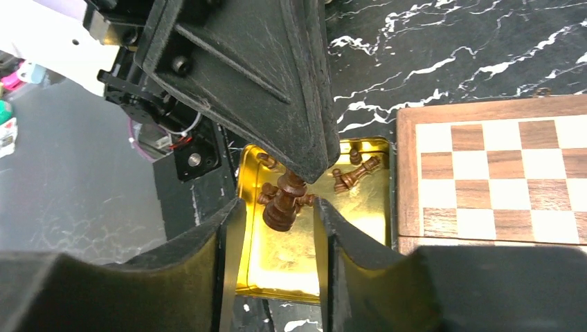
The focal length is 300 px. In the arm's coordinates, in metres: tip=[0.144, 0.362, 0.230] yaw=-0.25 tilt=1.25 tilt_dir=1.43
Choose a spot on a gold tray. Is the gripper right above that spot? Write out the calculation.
Gold tray: pixel (277, 276)
Spot straight below the gripper: (347, 247)
Gap right in the picture ≈ -0.082 m
Gap up in the picture ≈ -0.029 m
Picture right, in the arm's axes = (cos(yaw), sin(yaw)) = (cos(-0.25), sin(-0.25)) = (0.969, -0.247)
Picture up, in the arm's axes = (-sin(yaw), cos(yaw)) = (0.247, 0.969)
Move = gap right × picture right + gap up × picture up = -0.082 × (0.969, -0.247) + (-0.029) × (0.247, 0.969) = (-0.087, -0.008) m
Target = tip + move = (0.144, 0.362) + (-0.087, -0.008) = (0.057, 0.354) m
Distance to move = √((-0.087)² + (-0.008)²) = 0.087 m
Lined up (within 0.02 m)? 0.087 ≥ 0.02, so no
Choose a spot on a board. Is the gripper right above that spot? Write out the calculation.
Board: pixel (492, 155)
Spot straight below the gripper: (347, 247)
Gap right in the picture ≈ 0.154 m
Gap up in the picture ≈ 0.077 m
Picture right, in the arm's axes = (cos(yaw), sin(yaw)) = (cos(-0.25), sin(-0.25)) = (0.969, -0.247)
Picture up, in the arm's axes = (-sin(yaw), cos(yaw)) = (0.247, 0.969)
Move = gap right × picture right + gap up × picture up = 0.154 × (0.969, -0.247) + 0.077 × (0.247, 0.969) = (0.168, 0.037) m
Target = tip + move = (0.144, 0.362) + (0.168, 0.037) = (0.312, 0.399) m
Distance to move = √(0.168² + 0.037²) = 0.172 m
Lined up (within 0.02 m)? 0.172 ≥ 0.02, so no
